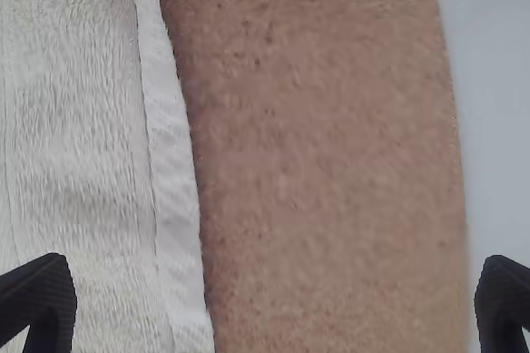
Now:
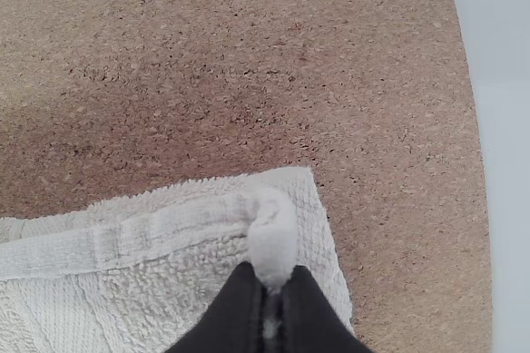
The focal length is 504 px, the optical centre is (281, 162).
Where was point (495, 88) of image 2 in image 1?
[478, 68]
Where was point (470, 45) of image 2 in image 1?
[453, 23]
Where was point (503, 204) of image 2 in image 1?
[481, 190]
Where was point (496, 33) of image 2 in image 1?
[484, 9]
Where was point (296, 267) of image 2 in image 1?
on the gripper
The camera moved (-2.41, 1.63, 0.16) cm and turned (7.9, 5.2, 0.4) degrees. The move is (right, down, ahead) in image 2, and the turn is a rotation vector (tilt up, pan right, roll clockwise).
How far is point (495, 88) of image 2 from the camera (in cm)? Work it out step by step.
In image 1: (478, 68)
Lens distortion: too large to triangulate
Estimated depth ≈ 16.3 cm
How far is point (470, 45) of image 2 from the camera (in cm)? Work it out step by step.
In image 1: (453, 23)
Lens distortion: too large to triangulate
Estimated depth ≈ 16.3 cm
